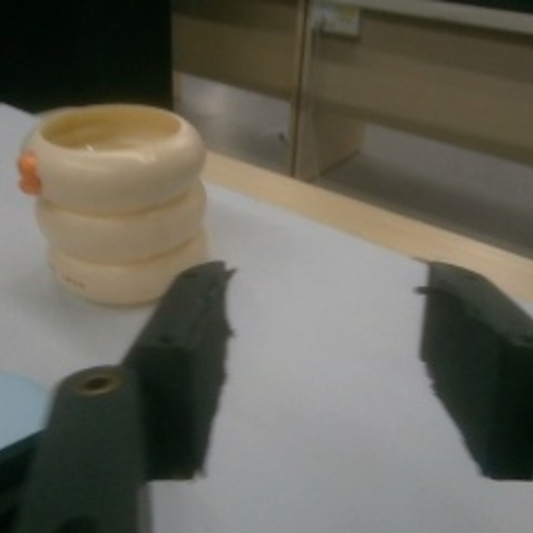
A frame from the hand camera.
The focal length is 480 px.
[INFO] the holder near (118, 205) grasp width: 9.6 cm
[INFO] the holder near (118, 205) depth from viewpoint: 25.7 cm
